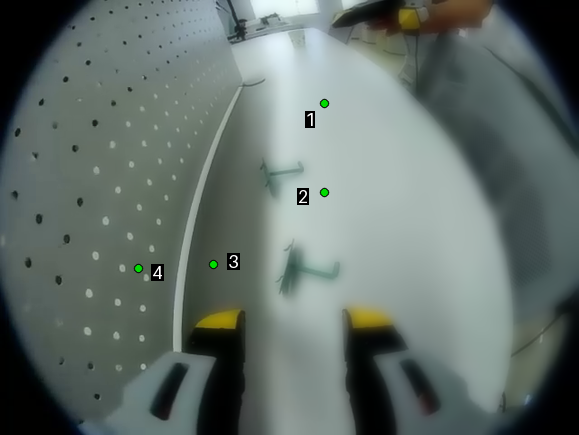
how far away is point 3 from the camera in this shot Looks like 6.6 inches.
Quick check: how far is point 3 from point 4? 2.9 inches
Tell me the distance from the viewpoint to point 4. Looks like 4.4 inches.
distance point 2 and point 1 About 7.1 inches, straight-line.
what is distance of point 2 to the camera About 7.2 inches from the camera.
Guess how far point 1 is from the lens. It's 10.4 inches away.
